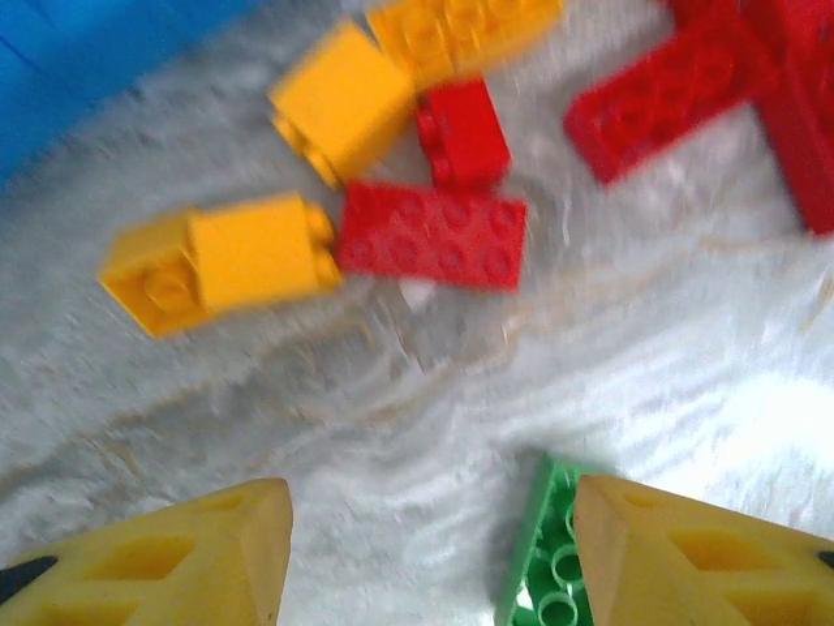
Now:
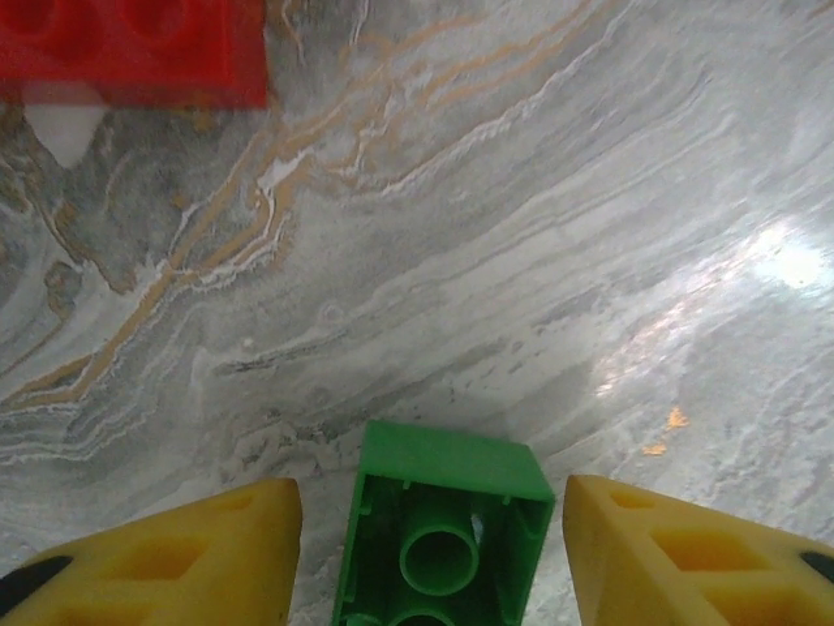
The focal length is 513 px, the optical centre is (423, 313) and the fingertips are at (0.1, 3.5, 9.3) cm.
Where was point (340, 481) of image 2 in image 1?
[519, 486]
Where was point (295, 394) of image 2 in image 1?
[503, 434]
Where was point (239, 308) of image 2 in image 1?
[481, 385]
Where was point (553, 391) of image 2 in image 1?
[638, 450]
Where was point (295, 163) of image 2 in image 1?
[520, 320]
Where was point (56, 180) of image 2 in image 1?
[407, 316]
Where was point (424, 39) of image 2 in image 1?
[586, 272]
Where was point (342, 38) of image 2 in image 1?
[549, 268]
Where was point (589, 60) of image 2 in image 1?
[663, 287]
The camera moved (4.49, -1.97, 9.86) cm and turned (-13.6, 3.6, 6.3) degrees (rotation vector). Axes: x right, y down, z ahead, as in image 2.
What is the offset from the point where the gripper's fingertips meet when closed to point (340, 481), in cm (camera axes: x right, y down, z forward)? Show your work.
In image 1: (519, 486)
Lens distortion: small
Without the rotation = (519, 486) rotated by (13.6, -3.6, -6.3) degrees = (493, 348)
Parallax in x = 493 - 340 = 153 px
Pixels from centre = 493 - 423 = 70 px
Depth = (focal length × move right - pixels from centre × move ahead) / parallax = (513 × 4.49 - 70 × 9.86) / 153 = (2303.37 - 690.2) / 153 = 1613.17 / 153 = 10.5 cm
Right of the camera = (x - centre x) × depth / focal length = (340 - 423) × 10.5 / 513 = -1.7 cm
Down from the camera = (y - centre y) × depth / focal length = (481 - 313) × 10.5 / 513 = 3.4 cm
From the fingertips = (right, down, depth) - fingertips = (-1.7, 3.4, 10.5) - (0.1, 3.5, 9.3) = (-1.8, -0.1, 1.2) cm
Is that point where the fingertips would close? maybe
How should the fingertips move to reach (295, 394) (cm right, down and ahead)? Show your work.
In image 1: (503, 434)
Lens distortion: small
Without the rotation = (503, 434) rotated by (13.6, -3.6, -6.3) degrees = (474, 302)
Parallax in x = 474 - 295 = 179 px
Pixels from centre = 474 - 423 = 51 px
Depth = (focal length × move right - pixels from centre × move ahead) / parallax = (513 × 4.49 - 51 × 9.86) / 179 = (2303.37 - 502.86) / 179 = 1800.51 / 179 = 10.1 cm
Right of the camera = (x - centre x) × depth / focal length = (295 - 423) × 10.1 / 513 = -2.5 cm
Down from the camera = (y - centre y) × depth / focal length = (394 - 313) × 10.1 / 513 = 1.6 cm
From the fingertips = (right, down, depth) - fingertips = (-2.5, 1.6, 10.1) - (0.1, 3.5, 9.3) = (-2.6, -1.9, 0.8) cm
Is that point where the fingertips would close? no
